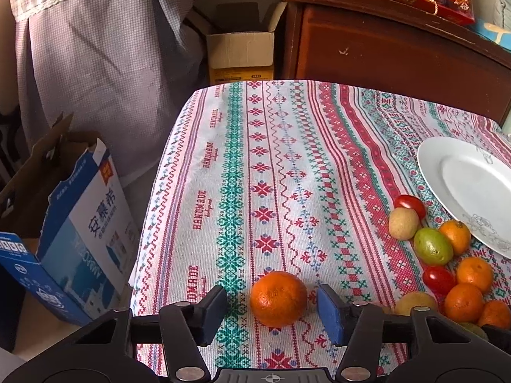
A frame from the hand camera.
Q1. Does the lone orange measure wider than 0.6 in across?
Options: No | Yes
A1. Yes

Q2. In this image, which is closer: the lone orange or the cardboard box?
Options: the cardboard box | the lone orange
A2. the lone orange

